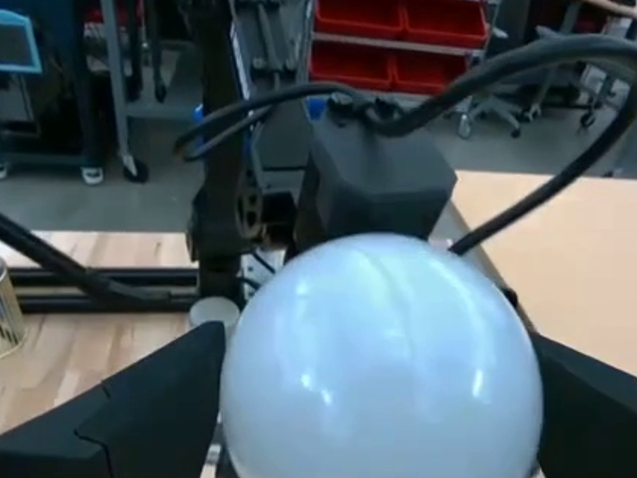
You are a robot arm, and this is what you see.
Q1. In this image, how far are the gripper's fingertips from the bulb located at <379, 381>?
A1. 3.3 centimeters

